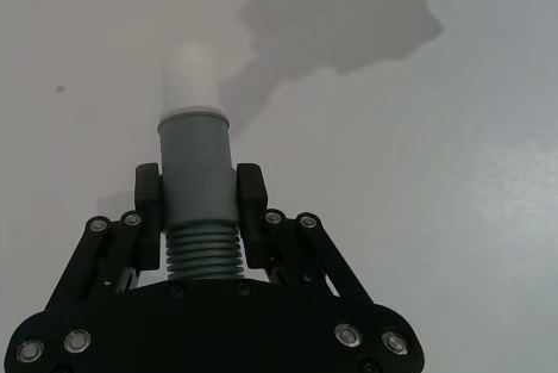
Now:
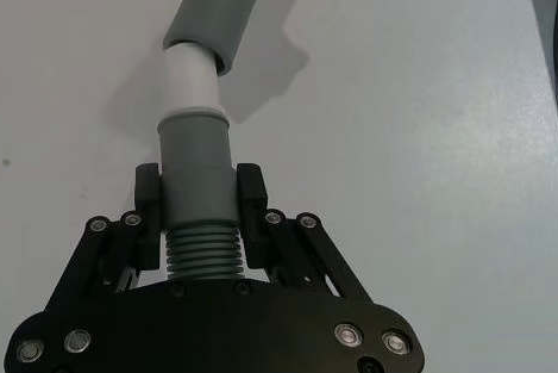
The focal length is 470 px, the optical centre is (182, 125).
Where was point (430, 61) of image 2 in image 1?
[543, 75]
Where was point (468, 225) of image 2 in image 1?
[555, 259]
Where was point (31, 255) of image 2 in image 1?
[71, 186]
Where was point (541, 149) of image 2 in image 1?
out of view
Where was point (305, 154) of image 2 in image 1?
[380, 145]
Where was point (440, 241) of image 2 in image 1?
[518, 268]
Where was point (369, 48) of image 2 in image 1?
[475, 49]
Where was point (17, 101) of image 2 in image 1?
[86, 35]
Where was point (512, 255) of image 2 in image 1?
out of view
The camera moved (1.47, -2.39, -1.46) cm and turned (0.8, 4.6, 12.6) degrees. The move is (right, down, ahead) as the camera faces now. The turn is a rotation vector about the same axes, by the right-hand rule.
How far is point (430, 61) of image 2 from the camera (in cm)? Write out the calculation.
Match in image 1: (543, 75)
Lens distortion: too large to triangulate
Estimated depth: about 27.5 cm
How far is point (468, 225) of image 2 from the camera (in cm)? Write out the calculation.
Match in image 1: (555, 259)
Lens distortion: small
With the camera's turn undone = (555, 259) rotated by (-0.8, -4.6, -12.6) degrees = (517, 182)
Parallax in x = 517 - 468 = 49 px
Pixels from centre = 517 - 182 = 335 px
Depth = (focal length * move right - pixels from centre * move ahead) / parallax = (470 * 1.47 - 335 * (-1.46)) / 49 = (690.9 - (-489.1)) / 49 = 1180 / 49 = 24.1 cm
